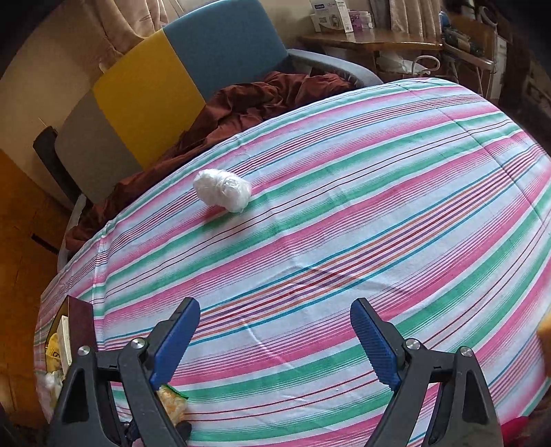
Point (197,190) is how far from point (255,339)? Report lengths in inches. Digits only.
7.4

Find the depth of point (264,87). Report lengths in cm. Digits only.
45.2

